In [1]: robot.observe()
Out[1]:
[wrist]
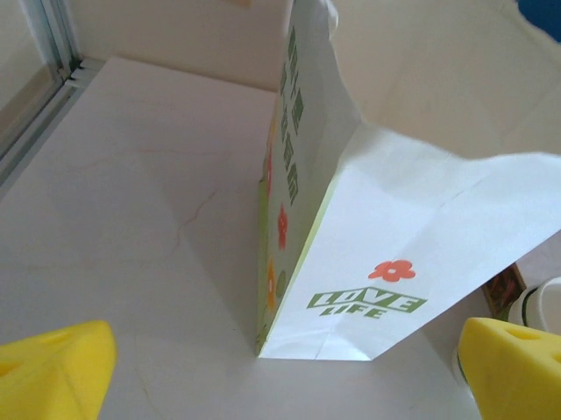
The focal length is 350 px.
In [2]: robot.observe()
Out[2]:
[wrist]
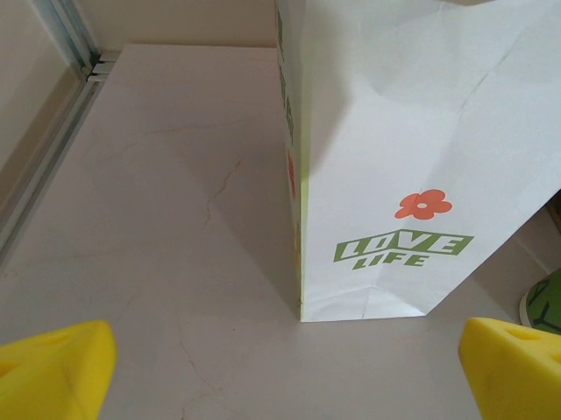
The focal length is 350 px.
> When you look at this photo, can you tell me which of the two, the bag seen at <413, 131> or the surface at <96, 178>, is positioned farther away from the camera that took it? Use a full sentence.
Between the bag seen at <413, 131> and the surface at <96, 178>, the greater distance from the camera belongs to the surface at <96, 178>.
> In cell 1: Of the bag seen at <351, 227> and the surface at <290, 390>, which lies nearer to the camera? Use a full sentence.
Between the bag seen at <351, 227> and the surface at <290, 390>, the one that comes first in depth is the bag seen at <351, 227>.
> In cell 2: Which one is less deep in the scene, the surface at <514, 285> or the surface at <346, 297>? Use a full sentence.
Between the surface at <514, 285> and the surface at <346, 297>, the one closer to the camera is the surface at <346, 297>.
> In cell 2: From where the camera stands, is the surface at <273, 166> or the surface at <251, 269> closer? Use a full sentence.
Of the surface at <273, 166> and the surface at <251, 269>, nearest the camera position is the surface at <251, 269>.
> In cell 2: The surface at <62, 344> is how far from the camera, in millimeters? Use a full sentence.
The depth of the surface at <62, 344> is 77 millimetres.
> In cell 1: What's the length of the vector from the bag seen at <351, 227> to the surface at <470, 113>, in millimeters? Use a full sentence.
distance from the bag seen at <351, 227> to the surface at <470, 113> is roughly 141 millimetres
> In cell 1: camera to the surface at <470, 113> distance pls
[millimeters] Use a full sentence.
The camera sees the surface at <470, 113> at a depth of 224 millimetres.
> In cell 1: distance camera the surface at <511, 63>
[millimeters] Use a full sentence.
In camera coordinates, the surface at <511, 63> has a depth of 194 millimetres.
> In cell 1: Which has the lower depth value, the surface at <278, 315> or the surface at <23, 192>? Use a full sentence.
Weighing the surface at <278, 315> against the surface at <23, 192> for camera distance, the nearer is the surface at <278, 315>.
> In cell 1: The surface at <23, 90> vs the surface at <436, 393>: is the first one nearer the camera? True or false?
False.
